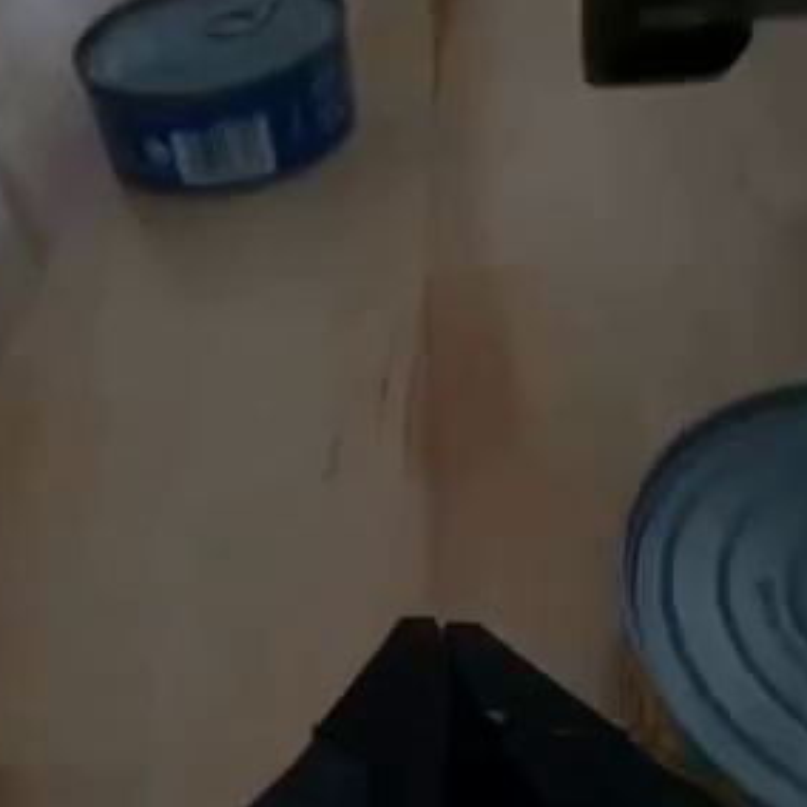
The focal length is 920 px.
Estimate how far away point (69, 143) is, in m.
0.314
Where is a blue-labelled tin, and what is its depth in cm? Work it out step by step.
Position in the image: (211, 66)
Edge pixels: (89, 90), (350, 90)
Size in the image = 350 − 89 = 261 px
True size ≈ 7.8 cm
Distance from the camera = focal length × true size / size in the image = 920 × 7.8 / 261 = 27.5 cm
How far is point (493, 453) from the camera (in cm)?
19.9
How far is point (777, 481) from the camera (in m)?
0.143
